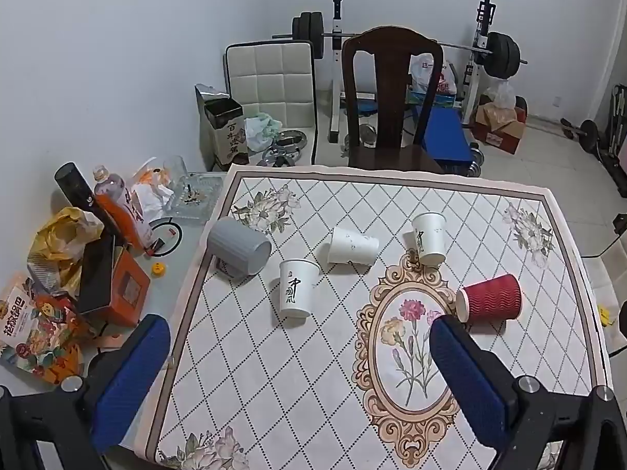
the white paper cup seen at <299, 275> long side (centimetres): 9.9
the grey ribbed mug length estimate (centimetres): 12.2
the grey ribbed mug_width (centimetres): 7.8
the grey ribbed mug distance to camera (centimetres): 56.8
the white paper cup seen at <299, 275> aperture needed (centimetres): 5.7
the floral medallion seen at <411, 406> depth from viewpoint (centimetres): 42.8
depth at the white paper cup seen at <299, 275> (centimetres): 53.5
